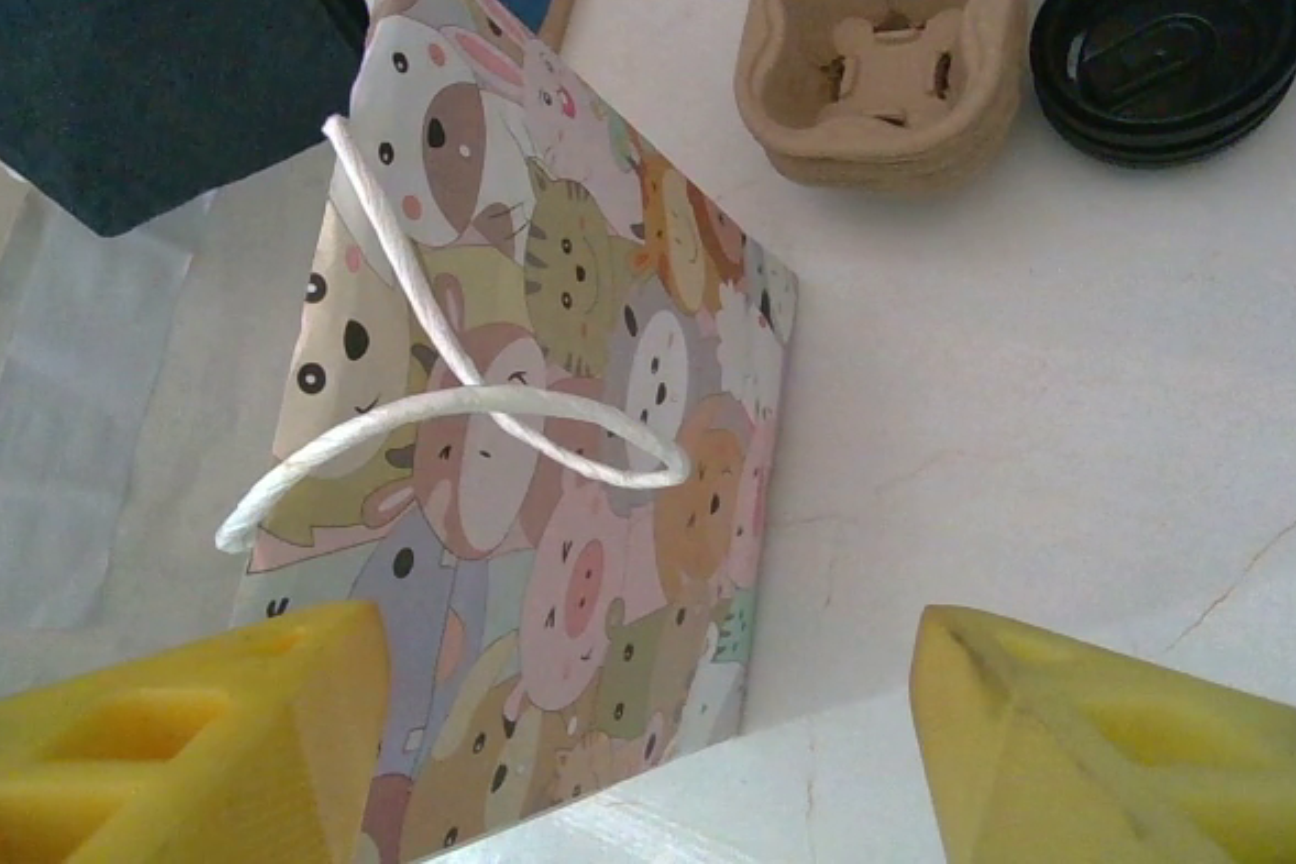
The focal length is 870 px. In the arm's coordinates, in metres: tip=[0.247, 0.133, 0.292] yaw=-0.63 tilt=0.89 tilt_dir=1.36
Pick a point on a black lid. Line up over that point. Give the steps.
Black lid: pixel (1167, 45)
Going straight down, the gripper lands at: (976, 631)
Gap right in the picture ≈ 0.097 m
Gap up in the picture ≈ 0.215 m
Picture right, in the arm's axes = (cos(yaw), sin(yaw)) = (cos(-0.63), sin(-0.63)) = (0.808, -0.589)
Picture up, in the arm's axes = (-sin(yaw), cos(yaw)) = (0.589, 0.808)
Move = gap right × picture right + gap up × picture up = 0.097 × (0.808, -0.589) + 0.215 × (0.589, 0.808) = (0.205, 0.117) m
New position = tip + move = (0.247, 0.133) + (0.205, 0.117) = (0.452, 0.250) m
Length of the move = √(0.205² + 0.117²) = 0.236 m
Lined up before the move (within 0.02 m)? 0.236 ≥ 0.02, so no
